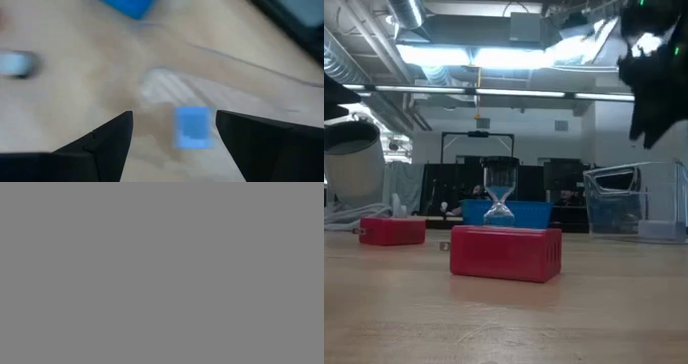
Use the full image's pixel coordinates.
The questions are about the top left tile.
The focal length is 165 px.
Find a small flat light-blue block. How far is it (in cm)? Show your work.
Location: (192, 127)
Edge pixels: (193, 106), (193, 148)
Size in pixels = 148 - 106 = 42 px
Real size ~ 6.3 cm
Depth = focal length * real size / size in pixels = 165 * 6.3 / 42 = 24.8 cm
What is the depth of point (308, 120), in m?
0.246
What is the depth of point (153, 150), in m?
0.251
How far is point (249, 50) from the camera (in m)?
0.262
